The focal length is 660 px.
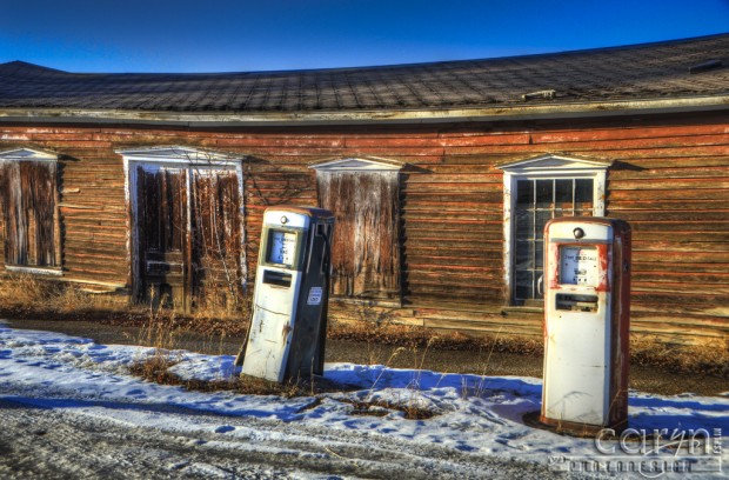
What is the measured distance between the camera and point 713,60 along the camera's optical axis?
991 cm

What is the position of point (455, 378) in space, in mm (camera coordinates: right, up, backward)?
(939, -1423, -6773)

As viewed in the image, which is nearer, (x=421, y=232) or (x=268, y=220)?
(x=268, y=220)

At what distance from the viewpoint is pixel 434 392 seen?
607cm

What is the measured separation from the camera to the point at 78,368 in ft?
22.2

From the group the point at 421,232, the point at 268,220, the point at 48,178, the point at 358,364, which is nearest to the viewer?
the point at 268,220

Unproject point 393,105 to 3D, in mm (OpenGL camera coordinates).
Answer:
(416, 1942, -9484)

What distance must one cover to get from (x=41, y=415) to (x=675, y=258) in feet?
24.2

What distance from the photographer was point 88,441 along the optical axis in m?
4.63

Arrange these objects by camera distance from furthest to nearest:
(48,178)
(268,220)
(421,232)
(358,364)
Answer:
(48,178) → (421,232) → (358,364) → (268,220)

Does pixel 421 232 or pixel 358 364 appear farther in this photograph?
pixel 421 232

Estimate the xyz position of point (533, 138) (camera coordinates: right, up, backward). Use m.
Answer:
(2.32, 1.40, -9.04)

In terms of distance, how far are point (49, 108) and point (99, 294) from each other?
322 cm

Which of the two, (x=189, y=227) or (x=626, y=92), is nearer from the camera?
(x=626, y=92)

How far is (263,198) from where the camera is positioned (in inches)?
415

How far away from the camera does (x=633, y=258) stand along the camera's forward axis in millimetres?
8656

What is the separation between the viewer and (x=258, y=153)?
1050 centimetres

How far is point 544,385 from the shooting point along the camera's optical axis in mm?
5203

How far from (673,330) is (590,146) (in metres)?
2.59

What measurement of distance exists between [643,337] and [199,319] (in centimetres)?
638

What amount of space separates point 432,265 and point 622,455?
5363 mm

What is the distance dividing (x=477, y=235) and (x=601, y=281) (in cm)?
454

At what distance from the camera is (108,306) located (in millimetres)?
10984
